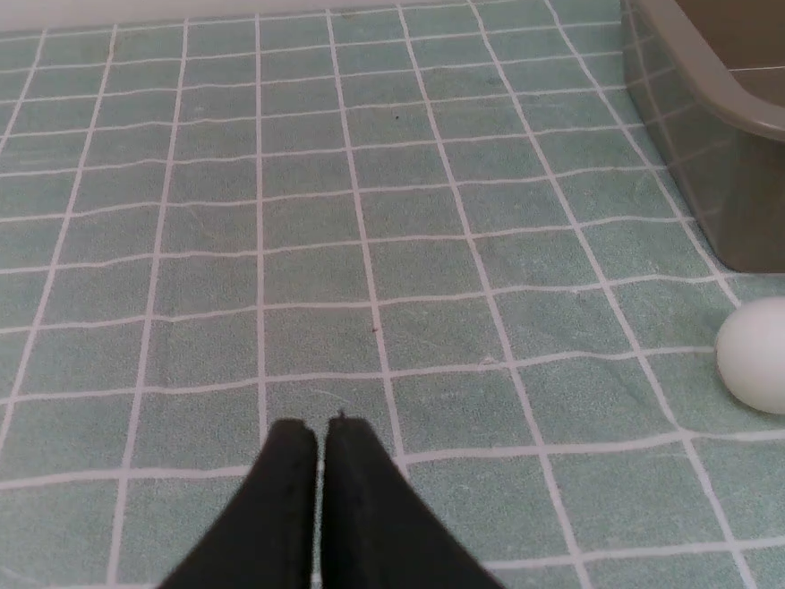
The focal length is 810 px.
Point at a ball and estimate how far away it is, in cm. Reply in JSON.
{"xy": [781, 354], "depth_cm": 26.5}
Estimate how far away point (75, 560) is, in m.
0.256
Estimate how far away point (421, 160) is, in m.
0.411
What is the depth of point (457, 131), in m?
0.430
